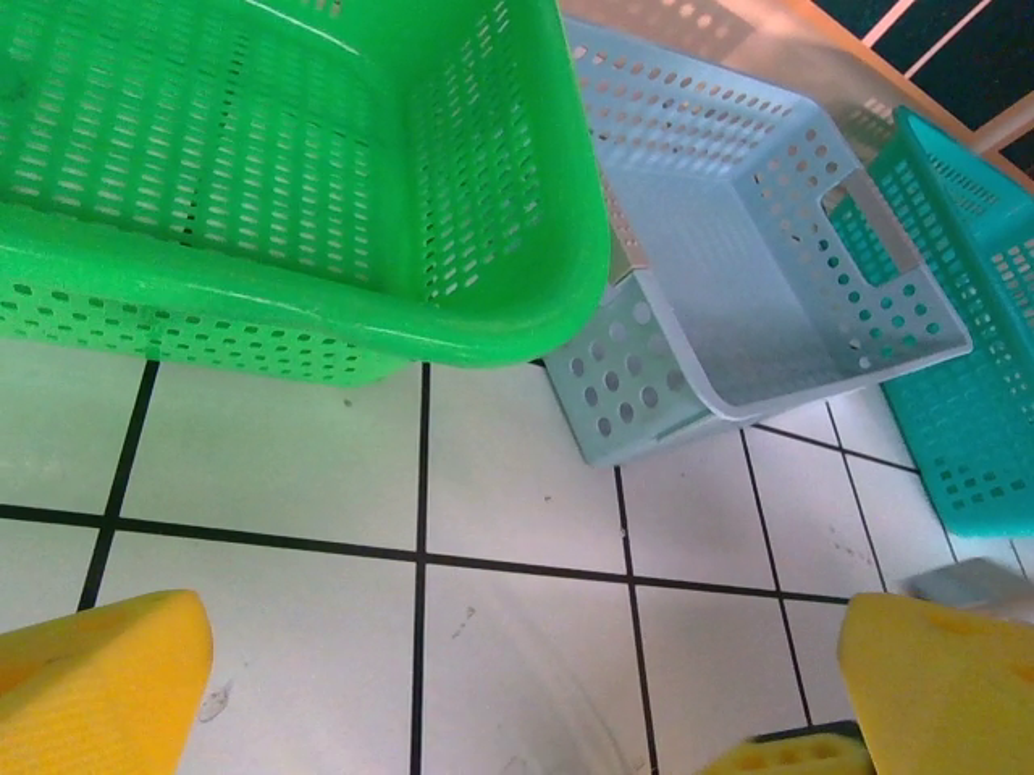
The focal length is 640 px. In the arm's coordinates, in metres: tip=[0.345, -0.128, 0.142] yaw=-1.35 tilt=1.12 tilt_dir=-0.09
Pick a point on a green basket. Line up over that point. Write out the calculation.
Green basket: pixel (340, 192)
Going straight down, the gripper lands at: (280, 710)
Offset right in the image ≈ -0.019 m (measured parallel to the ground, though from here the point appears right of the landing spot)
Offset up in the image ≈ 0.205 m
Image right, in the arm's axes = (cos(yaw), sin(yaw)) = (cos(-1.35), sin(-1.35)) = (0.219, -0.976)
Image up, in the arm's axes = (-sin(yaw), cos(yaw)) = (0.976, 0.219)
Move = offset right · image right + offset up · image up = -0.019 · (0.219, -0.976) + 0.205 · (0.976, 0.219) = (0.196, 0.063) m
New position = tip + move = (0.345, -0.128) + (0.196, 0.063) = (0.541, -0.065) m
Length of the move = √(0.196² + 0.063²) = 0.206 m
Lined up before moving (within 0.02 m)? 0.206 ≥ 0.02, so no
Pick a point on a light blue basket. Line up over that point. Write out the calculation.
Light blue basket: pixel (752, 318)
Going straight down, the gripper lands at: (280, 710)
Offset right in the image ≈ 0.257 m
Offset up in the image ≈ 0.251 m
Image right, in the arm's axes = (cos(yaw), sin(yaw)) = (cos(-1.35), sin(-1.35)) = (0.219, -0.976)
Image up, in the arm's axes = (-sin(yaw), cos(yaw)) = (0.976, 0.219)
Move = offset right · image right + offset up · image up = 0.257 · (0.219, -0.976) + 0.251 · (0.976, 0.219) = (0.301, -0.196) m
New position = tip + move = (0.345, -0.128) + (0.301, -0.196) = (0.646, -0.324) m
Length of the move = √(0.301² + (-0.196)²) = 0.359 m
Lined up before moving (within 0.02 m)? 0.359 ≥ 0.02, so no
